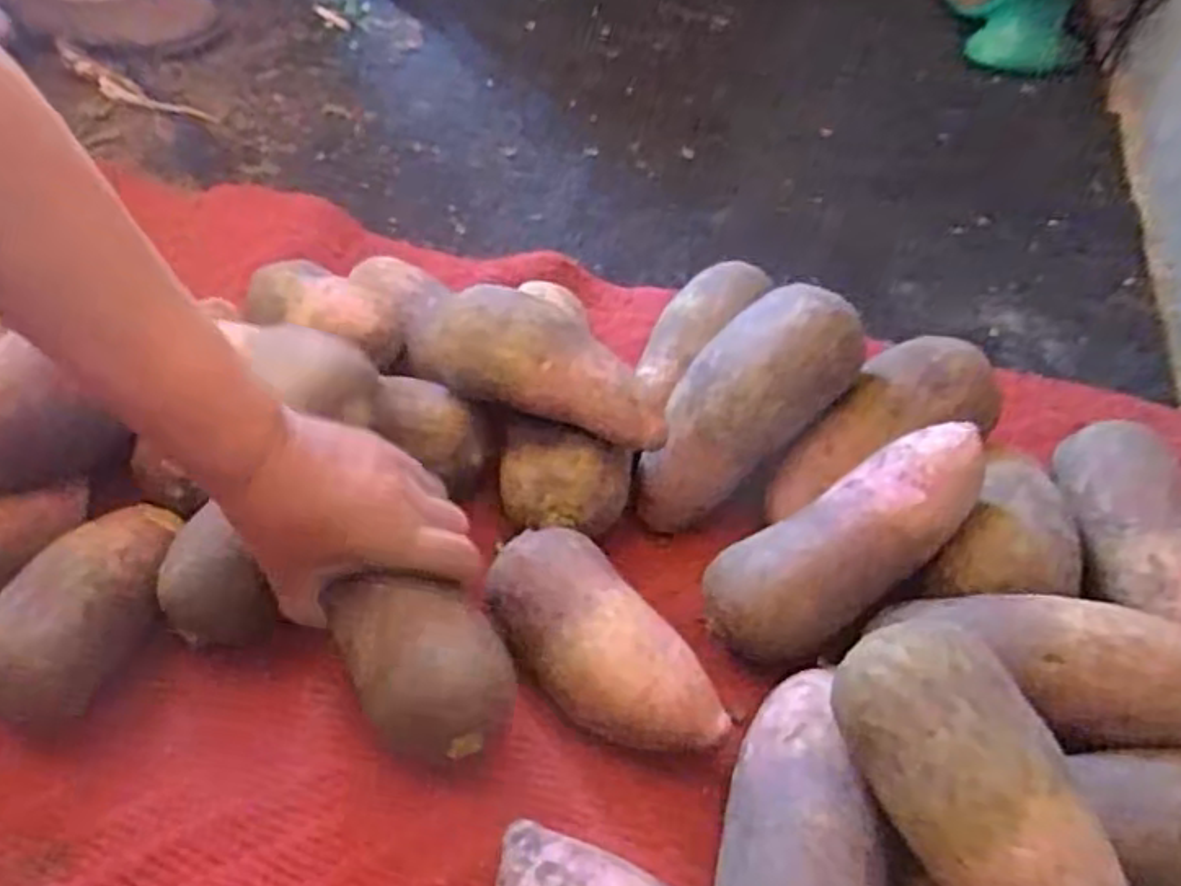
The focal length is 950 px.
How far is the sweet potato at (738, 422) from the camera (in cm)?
57.3
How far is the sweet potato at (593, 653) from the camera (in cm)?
50.6
